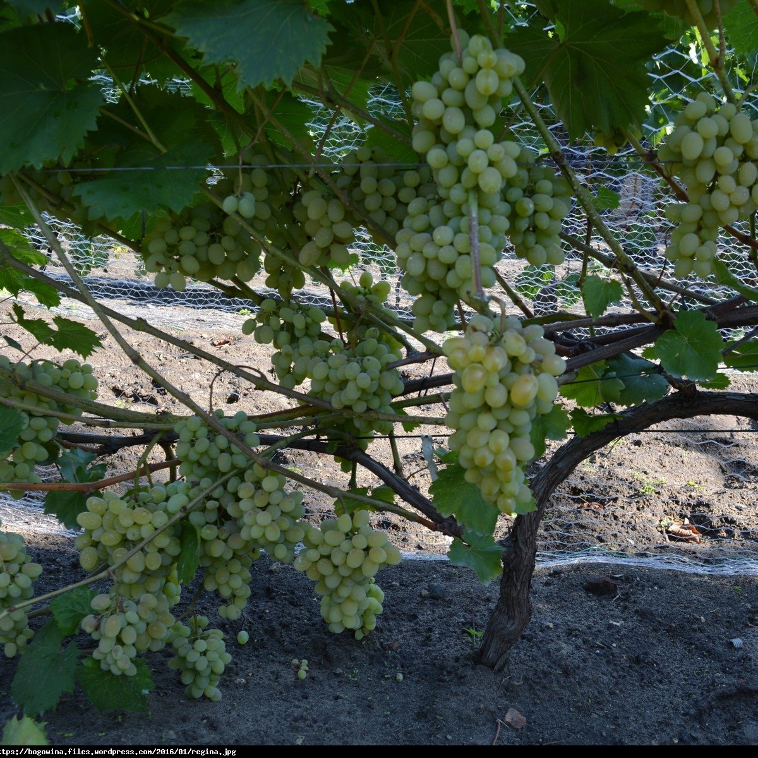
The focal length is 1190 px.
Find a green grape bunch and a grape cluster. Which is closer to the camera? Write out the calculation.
Green grape bunch: at (500, 403), depth: about 105.7 cm
Grape cluster: at (459, 180), depth: about 116.8 cm
Comparison: 105.7 < 116.8
Answer: green grape bunch
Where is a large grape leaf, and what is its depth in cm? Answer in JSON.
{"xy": [31, 96], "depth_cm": 128.3}
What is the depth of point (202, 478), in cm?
153.4
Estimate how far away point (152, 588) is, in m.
1.53
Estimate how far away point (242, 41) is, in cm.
116.9
